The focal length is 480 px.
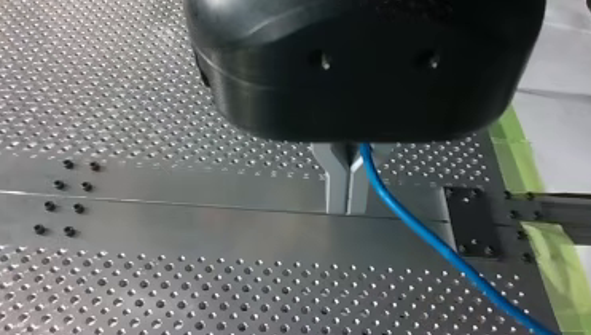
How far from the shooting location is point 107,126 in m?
0.619

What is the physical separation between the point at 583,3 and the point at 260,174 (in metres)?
0.819

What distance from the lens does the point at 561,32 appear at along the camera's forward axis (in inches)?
35.07

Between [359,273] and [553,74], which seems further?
[553,74]

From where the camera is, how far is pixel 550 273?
1.724ft

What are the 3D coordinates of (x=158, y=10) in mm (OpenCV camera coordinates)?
(-220, -252, 796)

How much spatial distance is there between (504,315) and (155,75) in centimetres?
53.6

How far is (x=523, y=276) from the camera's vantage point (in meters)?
0.523

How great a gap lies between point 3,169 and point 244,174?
0.270 meters

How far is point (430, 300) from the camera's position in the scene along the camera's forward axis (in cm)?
49.5

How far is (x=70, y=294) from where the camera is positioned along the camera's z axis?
0.471 metres

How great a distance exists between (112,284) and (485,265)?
1.285 ft

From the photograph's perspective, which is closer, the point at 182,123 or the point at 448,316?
the point at 448,316

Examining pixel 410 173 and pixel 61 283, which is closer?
pixel 61 283

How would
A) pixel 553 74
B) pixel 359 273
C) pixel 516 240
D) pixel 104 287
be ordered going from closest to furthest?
pixel 104 287
pixel 359 273
pixel 516 240
pixel 553 74

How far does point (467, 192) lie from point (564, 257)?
12.8 centimetres

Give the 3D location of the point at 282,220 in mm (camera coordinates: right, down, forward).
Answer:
(-14, 60, 546)

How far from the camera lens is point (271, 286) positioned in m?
0.491

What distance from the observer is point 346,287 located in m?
0.496

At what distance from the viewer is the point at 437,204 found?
1.898 ft

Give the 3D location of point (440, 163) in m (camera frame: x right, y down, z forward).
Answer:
(0.188, -0.005, 0.624)

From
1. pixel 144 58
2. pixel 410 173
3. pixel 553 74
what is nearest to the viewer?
pixel 410 173

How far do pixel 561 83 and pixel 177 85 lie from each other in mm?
594
